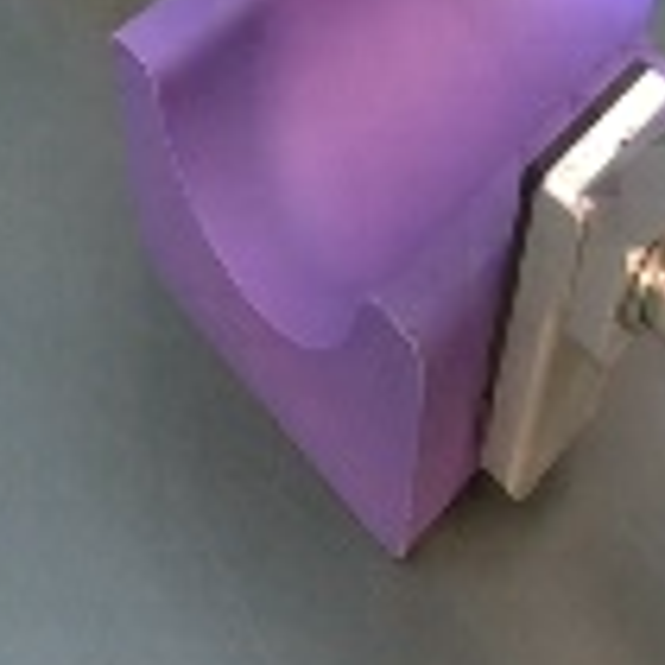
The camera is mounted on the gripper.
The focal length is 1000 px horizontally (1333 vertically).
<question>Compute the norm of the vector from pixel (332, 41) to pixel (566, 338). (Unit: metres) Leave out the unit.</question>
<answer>0.060</answer>
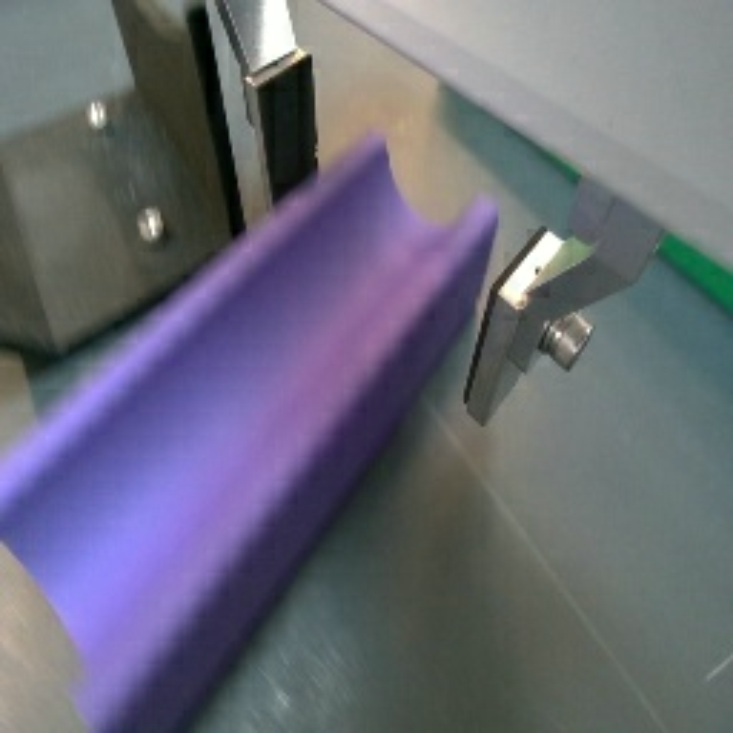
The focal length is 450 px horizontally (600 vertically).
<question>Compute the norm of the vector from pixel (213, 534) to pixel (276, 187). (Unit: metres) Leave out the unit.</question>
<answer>0.092</answer>
